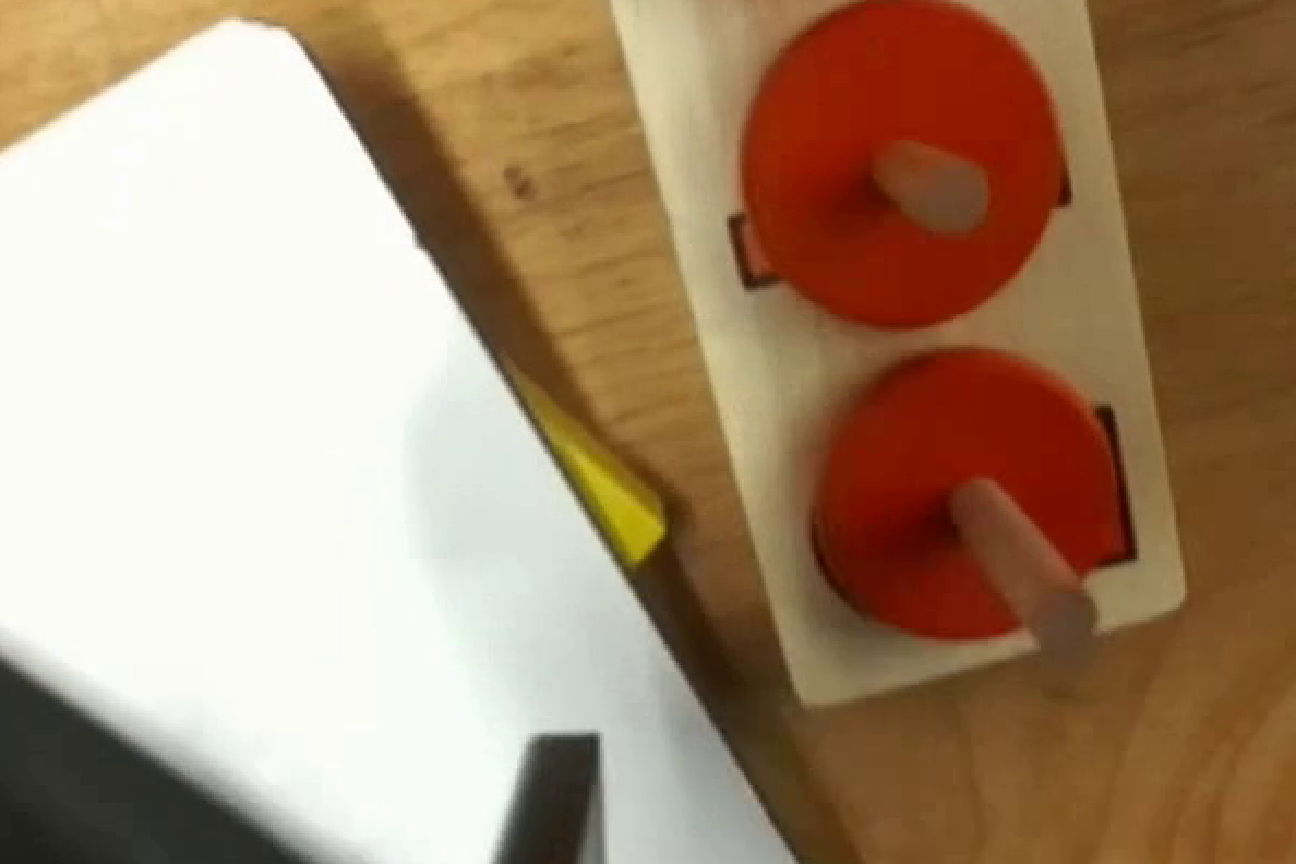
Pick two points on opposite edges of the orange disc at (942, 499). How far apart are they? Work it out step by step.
Actual size ≈ 3.9 cm
Opposite edges: (813, 523), (1116, 468)
Size in pixels = √((1116 - 813)² + (523 - 468)²) = 308 px
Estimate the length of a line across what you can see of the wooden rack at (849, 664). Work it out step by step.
Actual size ≈ 5.3 cm
Opposite edges: (676, 255), (1108, 140)
Size in pixels = √((1108 - 676)² + (255 - 140)²) = 447 px
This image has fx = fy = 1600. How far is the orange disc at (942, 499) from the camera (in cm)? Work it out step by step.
Depth = focal length × actual size / size in pixels = 1600 × 3.9 / 308 = 20.3 cm
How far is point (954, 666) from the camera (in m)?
0.213
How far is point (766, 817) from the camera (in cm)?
20.7
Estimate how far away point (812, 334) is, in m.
0.196
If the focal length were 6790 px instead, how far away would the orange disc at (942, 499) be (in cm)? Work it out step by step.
Depth = focal length × actual size / size in pixels = 6790 × 3.9 / 308 = 86.0 cm
